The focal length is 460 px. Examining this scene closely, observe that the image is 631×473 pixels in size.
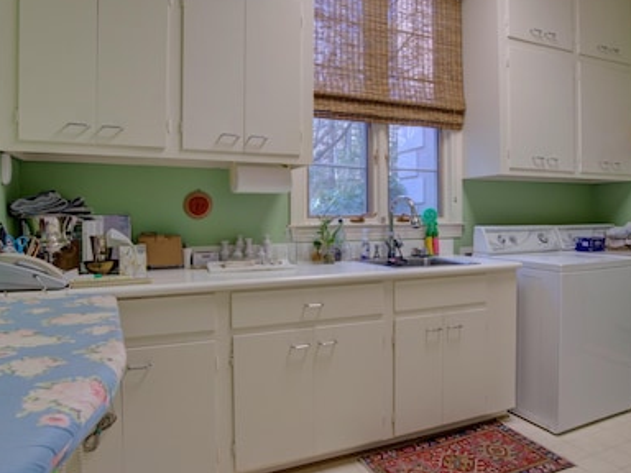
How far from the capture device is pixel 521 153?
2688 mm

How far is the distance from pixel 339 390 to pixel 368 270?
0.56 metres

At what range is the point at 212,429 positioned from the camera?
192 centimetres

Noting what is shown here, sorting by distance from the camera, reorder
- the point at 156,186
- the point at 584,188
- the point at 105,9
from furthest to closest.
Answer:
1. the point at 584,188
2. the point at 156,186
3. the point at 105,9

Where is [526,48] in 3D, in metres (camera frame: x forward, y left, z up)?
(2.68, -1.32, 1.17)

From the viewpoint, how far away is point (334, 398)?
6.82ft

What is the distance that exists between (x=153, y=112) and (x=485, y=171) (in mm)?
1911

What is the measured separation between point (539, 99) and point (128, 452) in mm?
2839

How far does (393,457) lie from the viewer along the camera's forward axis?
217cm

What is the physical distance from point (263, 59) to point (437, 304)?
4.75ft

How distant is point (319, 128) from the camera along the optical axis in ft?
8.84

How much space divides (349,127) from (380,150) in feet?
0.78

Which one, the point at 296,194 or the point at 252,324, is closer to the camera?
the point at 252,324

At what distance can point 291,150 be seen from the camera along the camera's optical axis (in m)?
2.20

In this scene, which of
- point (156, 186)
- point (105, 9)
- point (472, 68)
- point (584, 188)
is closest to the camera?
point (105, 9)

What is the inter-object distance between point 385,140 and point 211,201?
1.11 m

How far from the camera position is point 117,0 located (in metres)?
1.93

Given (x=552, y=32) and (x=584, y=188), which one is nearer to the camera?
(x=552, y=32)

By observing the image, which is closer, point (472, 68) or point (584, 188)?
point (472, 68)

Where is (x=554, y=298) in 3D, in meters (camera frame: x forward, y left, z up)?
(2.30, -1.27, -0.32)

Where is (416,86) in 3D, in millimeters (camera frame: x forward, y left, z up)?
(2767, -641, 941)

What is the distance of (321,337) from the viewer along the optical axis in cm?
204

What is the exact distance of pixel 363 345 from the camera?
2114 millimetres
